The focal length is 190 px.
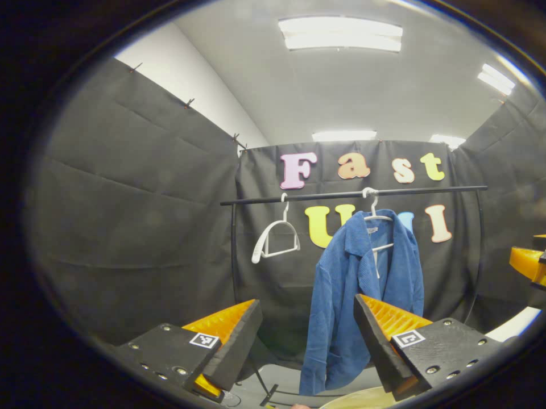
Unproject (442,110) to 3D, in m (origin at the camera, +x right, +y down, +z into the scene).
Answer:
(2.096, -1.457, 1.247)

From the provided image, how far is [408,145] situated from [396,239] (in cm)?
124.3

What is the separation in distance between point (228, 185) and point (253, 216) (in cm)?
33.1

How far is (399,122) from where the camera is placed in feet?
6.265

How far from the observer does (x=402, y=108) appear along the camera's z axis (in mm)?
1617

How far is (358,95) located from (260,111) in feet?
4.698

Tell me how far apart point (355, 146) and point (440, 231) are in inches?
39.46

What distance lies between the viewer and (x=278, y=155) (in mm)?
1428

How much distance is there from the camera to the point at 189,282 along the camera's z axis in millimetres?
843

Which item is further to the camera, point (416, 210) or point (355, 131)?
point (355, 131)

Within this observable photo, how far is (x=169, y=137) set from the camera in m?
0.876

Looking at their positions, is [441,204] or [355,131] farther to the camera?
[355,131]

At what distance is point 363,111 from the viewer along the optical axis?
78.24 inches

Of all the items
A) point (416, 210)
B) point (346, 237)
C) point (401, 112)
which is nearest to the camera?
point (346, 237)

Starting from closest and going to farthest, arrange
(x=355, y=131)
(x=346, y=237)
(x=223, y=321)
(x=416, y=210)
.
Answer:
(x=223, y=321) → (x=346, y=237) → (x=416, y=210) → (x=355, y=131)

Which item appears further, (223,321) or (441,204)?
(441,204)

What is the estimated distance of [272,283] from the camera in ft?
3.434

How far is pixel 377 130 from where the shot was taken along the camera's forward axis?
7.472 ft

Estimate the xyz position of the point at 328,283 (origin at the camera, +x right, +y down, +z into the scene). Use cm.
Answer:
(11.3, 19.4, 34.4)

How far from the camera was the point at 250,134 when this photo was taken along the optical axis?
2.418 m

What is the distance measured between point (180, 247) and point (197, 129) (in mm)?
869

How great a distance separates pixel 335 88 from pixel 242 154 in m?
1.513

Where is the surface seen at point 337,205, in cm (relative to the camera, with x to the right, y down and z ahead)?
(43.1, 1.0, 116.2)
